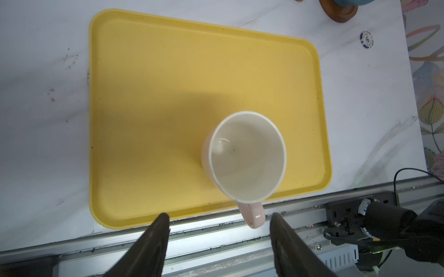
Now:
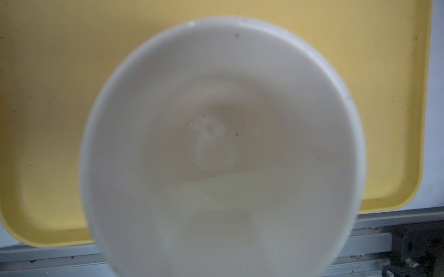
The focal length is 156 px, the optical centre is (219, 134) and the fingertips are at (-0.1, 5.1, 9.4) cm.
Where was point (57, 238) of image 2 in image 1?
[124, 223]
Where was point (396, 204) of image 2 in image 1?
[322, 187]
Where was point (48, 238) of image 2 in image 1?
[119, 223]
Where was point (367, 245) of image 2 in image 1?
[313, 217]
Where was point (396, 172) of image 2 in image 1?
[321, 169]
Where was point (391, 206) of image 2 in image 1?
[320, 189]
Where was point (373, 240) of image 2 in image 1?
[316, 214]
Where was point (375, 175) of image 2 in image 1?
[310, 172]
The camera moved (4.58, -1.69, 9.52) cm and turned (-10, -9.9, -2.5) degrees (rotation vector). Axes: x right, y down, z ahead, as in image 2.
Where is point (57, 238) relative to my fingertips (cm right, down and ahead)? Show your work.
In image 1: (124, 223)
Lens distortion: small
Without the rotation = (124, 223) rotated by (10, 9.9, 2.5) degrees = (160, 181)
Disparity in x = 160 - 57 = 103 px
Pixels from centre = 160 - 219 = -59 px
Depth = (focal length × move right - pixels from centre × move ahead) / disparity = (156 × 4.58 - (-59) × 9.52) / 103 = (714.48 - (-561.68)) / 103 = 1276.16 / 103 = 12.4 cm
Right of the camera ≈ -12.9 cm
Down from the camera ≈ 7.7 cm
Offset = (right, down, depth) - fingertips = (-12.9, 7.7, 12.4) - (-0.1, 5.1, 9.4) = (-12.8, 2.6, 3.0) cm
If I closed now, would that point be between the fingertips? no
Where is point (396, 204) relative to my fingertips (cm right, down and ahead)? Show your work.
In image 1: (322, 187)
Lens distortion: small
Without the rotation = (322, 187) rotated by (10, 9.9, 2.5) degrees = (357, 169)
Disparity in x = 357 - 396 = -39 px
Pixels from centre = 357 - 219 = 138 px
Depth = (focal length × move right - pixels from centre × move ahead) / disparity = (156 × 4.58 - 138 × 9.52) / (-39) = (714.48 - 1313.76) / (-39) = -599.28 / (-39) = 15.4 cm
Right of the camera ≈ 17.5 cm
Down from the camera ≈ 6.4 cm
Offset = (right, down, depth) - fingertips = (17.5, 6.4, 15.4) - (-0.1, 5.1, 9.4) = (17.6, 1.3, 6.0) cm
If I closed now, would that point be between the fingertips? no
